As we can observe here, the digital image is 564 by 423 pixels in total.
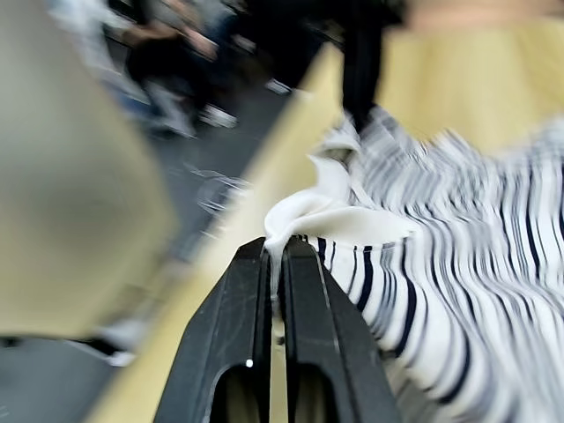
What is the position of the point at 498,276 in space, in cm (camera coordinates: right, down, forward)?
(13.4, 3.1, 16.6)

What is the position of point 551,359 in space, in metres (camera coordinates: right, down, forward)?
(0.134, 0.066, 0.130)

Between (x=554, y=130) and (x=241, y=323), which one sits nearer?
(x=241, y=323)

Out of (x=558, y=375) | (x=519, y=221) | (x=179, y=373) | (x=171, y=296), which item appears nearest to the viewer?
(x=179, y=373)

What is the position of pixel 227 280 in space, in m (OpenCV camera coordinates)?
(-0.014, 0.014, 0.068)

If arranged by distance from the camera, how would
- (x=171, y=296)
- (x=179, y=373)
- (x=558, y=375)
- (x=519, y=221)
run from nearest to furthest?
(x=179, y=373) < (x=558, y=375) < (x=519, y=221) < (x=171, y=296)

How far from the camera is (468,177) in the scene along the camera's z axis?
228 mm

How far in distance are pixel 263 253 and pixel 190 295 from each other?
204mm

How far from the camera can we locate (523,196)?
203 mm

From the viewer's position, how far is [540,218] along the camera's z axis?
189 millimetres

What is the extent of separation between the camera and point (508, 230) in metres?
0.190

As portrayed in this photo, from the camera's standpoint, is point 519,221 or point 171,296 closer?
point 519,221

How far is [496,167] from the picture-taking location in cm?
22.8

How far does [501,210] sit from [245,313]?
0.226 metres

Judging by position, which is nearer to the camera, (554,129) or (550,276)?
(550,276)

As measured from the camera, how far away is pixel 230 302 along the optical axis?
0.204ft

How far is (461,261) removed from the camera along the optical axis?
0.174 metres

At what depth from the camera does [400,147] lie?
249 mm

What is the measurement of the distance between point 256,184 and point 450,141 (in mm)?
226

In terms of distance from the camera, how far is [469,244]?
185mm

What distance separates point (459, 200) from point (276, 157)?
0.739 feet

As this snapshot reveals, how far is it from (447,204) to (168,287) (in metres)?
0.264
